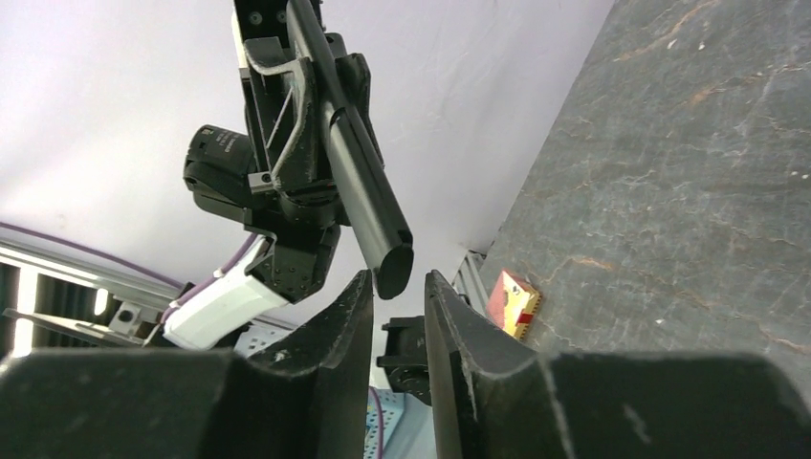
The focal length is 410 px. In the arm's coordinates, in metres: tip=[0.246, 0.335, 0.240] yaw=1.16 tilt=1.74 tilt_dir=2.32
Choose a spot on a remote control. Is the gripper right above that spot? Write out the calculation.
Remote control: at (355, 183)
Going straight down, the gripper lands at: (399, 277)
Offset right in the image: about 0.022 m (as if seen from straight overhead; perspective puts the point's pixel left of the landing spot)
Offset up in the image: about 0.014 m
Image right, in the arm's axes = (cos(yaw), sin(yaw)) = (cos(1.16), sin(1.16)) = (0.399, 0.917)
Image up, in the arm's axes = (-sin(yaw), cos(yaw)) = (-0.917, 0.399)
Move = offset right * image right + offset up * image up = 0.022 * (0.399, 0.917) + 0.014 * (-0.917, 0.399) = (-0.004, 0.026) m
Goal = tip + move = (0.246, 0.335) + (-0.004, 0.026) = (0.242, 0.361) m
Length of the move = sqrt((-0.004)^2 + 0.026^2) = 0.026 m
Lined up (within 0.02 m)? 0.026 >= 0.02, so no
